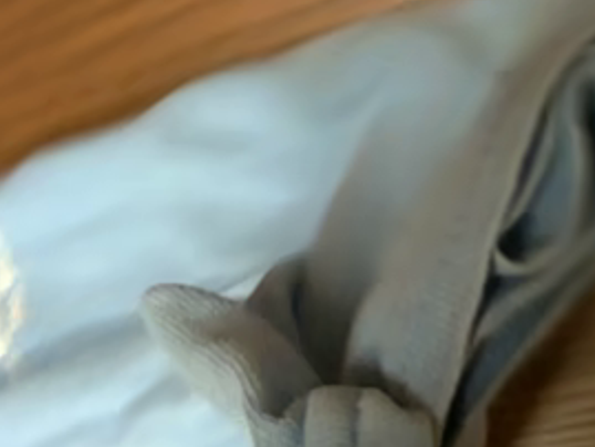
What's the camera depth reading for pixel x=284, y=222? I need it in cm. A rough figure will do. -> Around 21 cm.
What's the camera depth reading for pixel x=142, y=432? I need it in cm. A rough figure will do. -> Around 24 cm.
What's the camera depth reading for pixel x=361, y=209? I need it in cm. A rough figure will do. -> Around 20 cm.
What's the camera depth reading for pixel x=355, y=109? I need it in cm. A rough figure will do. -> Around 20 cm.
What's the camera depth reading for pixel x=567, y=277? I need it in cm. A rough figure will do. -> Around 18 cm.
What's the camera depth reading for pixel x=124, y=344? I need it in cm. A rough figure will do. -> Around 23 cm.
